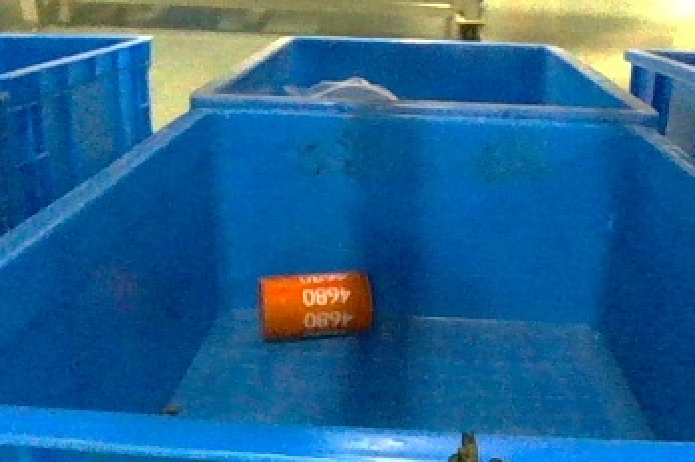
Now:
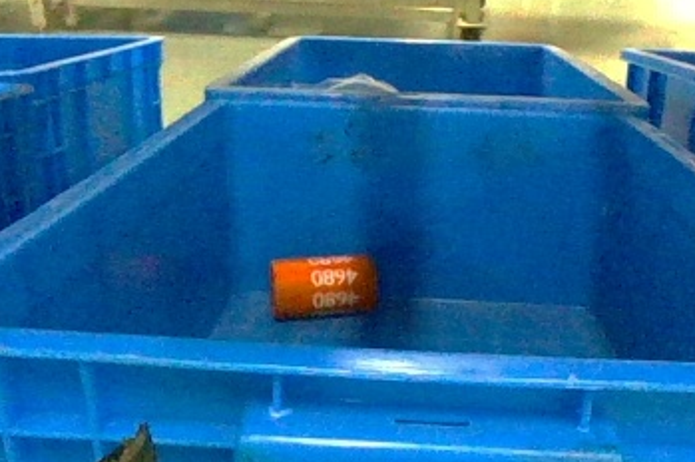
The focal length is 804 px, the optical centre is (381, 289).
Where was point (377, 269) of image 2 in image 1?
[372, 287]
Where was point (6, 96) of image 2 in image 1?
out of view
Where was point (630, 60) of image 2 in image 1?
[634, 61]
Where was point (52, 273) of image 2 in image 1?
[9, 315]
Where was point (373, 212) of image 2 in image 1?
[368, 225]
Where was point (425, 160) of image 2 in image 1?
[422, 171]
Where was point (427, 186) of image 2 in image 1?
[424, 198]
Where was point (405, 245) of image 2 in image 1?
[401, 261]
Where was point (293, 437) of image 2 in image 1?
out of view
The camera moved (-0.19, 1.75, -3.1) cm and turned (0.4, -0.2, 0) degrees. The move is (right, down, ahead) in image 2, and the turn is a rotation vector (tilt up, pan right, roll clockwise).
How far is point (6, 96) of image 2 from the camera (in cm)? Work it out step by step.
Same point in image 1: out of view, so can't triangulate
Depth by eye ≈ 60.2 cm
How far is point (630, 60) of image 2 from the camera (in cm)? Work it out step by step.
Same point in image 1: (634, 61)
Lens distortion: small
With the camera's turn undone = (634, 61) rotated by (-0.4, 0.2, 0) degrees = (637, 67)
Parallax in x = 637 - 630 = 7 px, too small to triangulate
Depth by eye ≈ 99.4 cm
